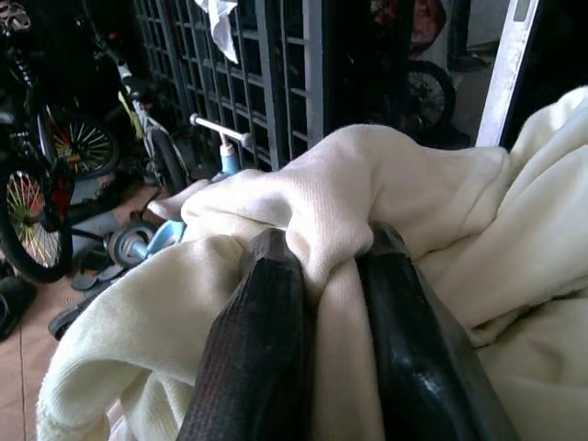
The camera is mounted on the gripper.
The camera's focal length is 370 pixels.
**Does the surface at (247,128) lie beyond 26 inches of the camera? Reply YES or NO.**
YES.

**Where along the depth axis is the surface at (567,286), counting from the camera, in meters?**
0.087 meters.

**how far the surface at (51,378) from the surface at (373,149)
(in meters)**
0.091 meters.

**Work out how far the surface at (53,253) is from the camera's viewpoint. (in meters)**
1.186 meters.

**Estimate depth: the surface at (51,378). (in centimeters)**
8.0 centimeters.

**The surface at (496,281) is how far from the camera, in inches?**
3.7 inches.

